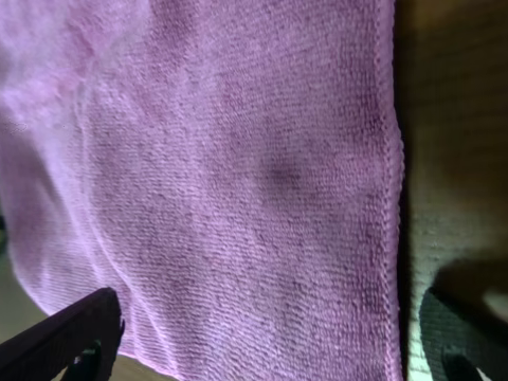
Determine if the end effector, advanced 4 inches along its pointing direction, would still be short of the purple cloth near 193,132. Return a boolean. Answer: false
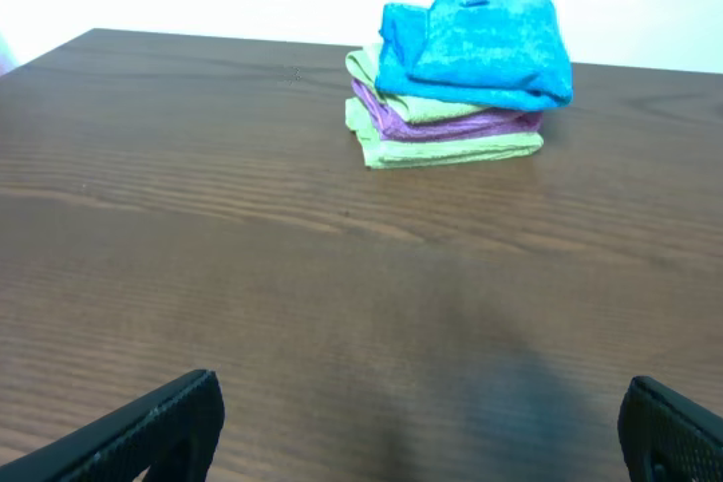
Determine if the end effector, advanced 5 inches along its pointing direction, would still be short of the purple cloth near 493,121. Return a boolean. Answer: true
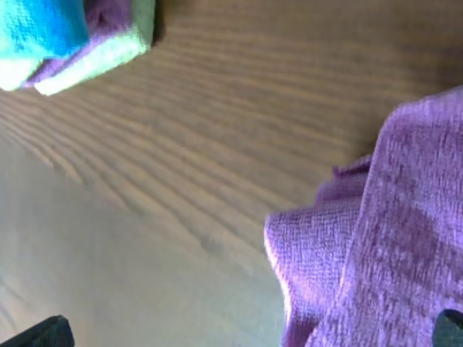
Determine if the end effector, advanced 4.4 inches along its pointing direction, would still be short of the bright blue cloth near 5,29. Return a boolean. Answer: true
